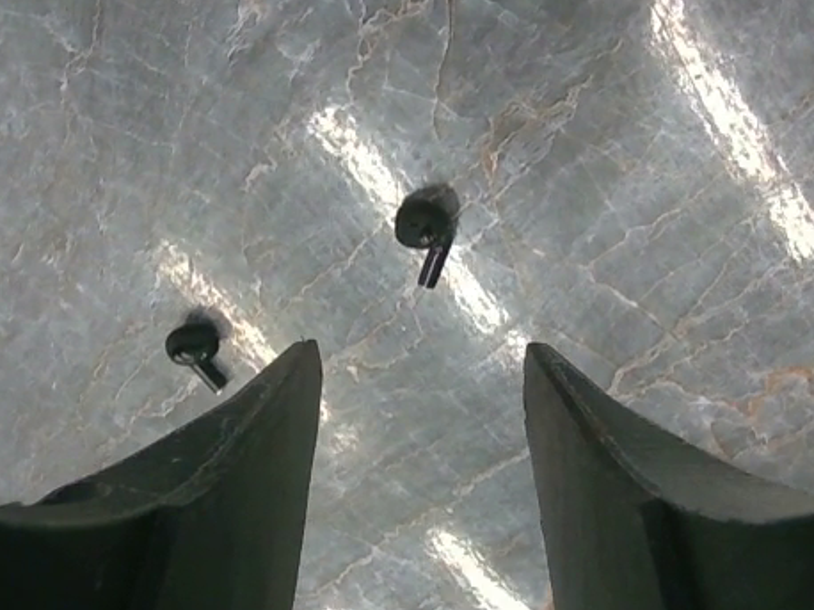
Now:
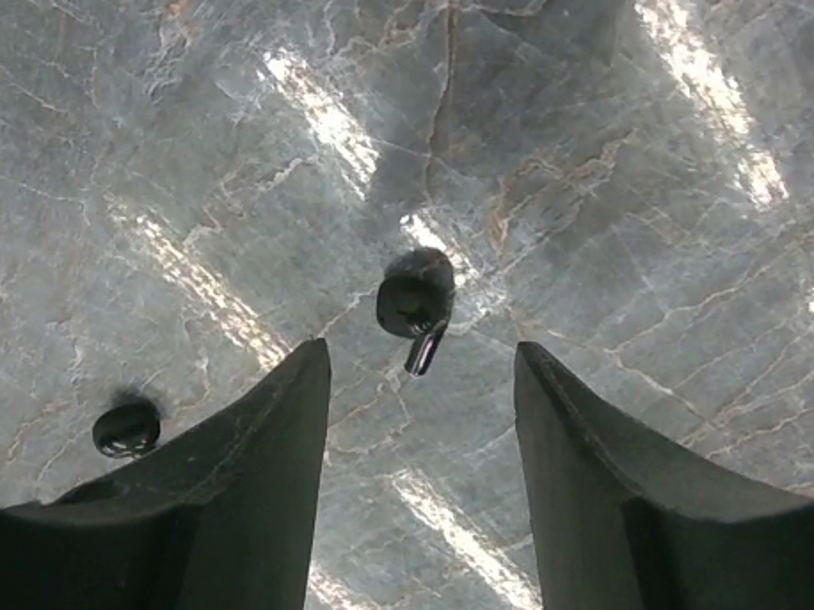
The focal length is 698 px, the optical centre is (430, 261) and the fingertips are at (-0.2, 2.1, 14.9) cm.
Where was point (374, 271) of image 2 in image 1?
[393, 199]
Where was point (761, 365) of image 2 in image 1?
[708, 278]
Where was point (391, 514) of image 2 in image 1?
[408, 428]
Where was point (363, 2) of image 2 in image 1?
out of view
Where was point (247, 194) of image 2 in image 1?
[298, 136]
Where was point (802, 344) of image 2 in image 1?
[739, 258]
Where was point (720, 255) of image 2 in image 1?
[665, 179]
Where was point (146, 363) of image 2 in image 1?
[211, 287]
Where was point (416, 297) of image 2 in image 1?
[426, 219]
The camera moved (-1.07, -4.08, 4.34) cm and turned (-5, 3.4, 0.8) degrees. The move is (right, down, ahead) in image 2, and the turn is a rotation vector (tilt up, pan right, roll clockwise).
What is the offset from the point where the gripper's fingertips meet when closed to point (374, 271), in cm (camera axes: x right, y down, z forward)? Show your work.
Match in image 1: (393, 199)
Lens distortion: small
With the camera's turn undone = (393, 199) rotated by (5, -3.4, -0.8) degrees = (349, 137)
Disparity in y = 137 − 271 = -134 px
Pixels from centre = 137 − 261 = -124 px
Depth = (focal length × move down − pixels from centre × move ahead) ÷ disparity = (698 × (-4.08) − (-124) × 4.34) ÷ (-134) = (-2847.84 − (-538.16)) ÷ (-134) = -2309.68 ÷ (-134) = 17.2 cm
Right of the camera = (x − centre x) × depth ÷ focal length = (374 − 430) × 17.2 ÷ 698 = -1.4 cm
Down from the camera = (y − centre y) × depth ÷ focal length = (271 − 261) × 17.2 ÷ 698 = 0.2 cm
From the fingertips = (right, down, depth) − fingertips = (-1.4, 0.2, 17.2) − (-0.2, 2.1, 14.9) = (-1.2, -1.9, 2.3) cm
Between the fingers? no
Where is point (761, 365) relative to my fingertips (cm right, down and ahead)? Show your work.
Match in image 1: (708, 278)
Lens distortion: small
With the camera's turn undone = (708, 278) rotated by (5, -3.4, -0.8) degrees = (661, 214)
Disparity in y = 214 − 365 = -151 px
Pixels from centre = 214 − 261 = -47 px
Depth = (focal length × move down − pixels from centre × move ahead) ÷ disparity = (698 × (-4.08) − (-47) × 4.34) ÷ (-151) = (-2847.84 − (-203.98)) ÷ (-151) = -2643.86 ÷ (-151) = 17.5 cm
Right of the camera = (x − centre x) × depth ÷ focal length = (761 − 430) × 17.5 ÷ 698 = 8.3 cm
Down from the camera = (y − centre y) × depth ÷ focal length = (365 − 261) × 17.5 ÷ 698 = 2.6 cm
From the fingertips = (right, down, depth) − fingertips = (8.3, 2.6, 17.5) − (-0.2, 2.1, 14.9) = (8.5, 0.5, 2.6) cm
Between the fingers? no
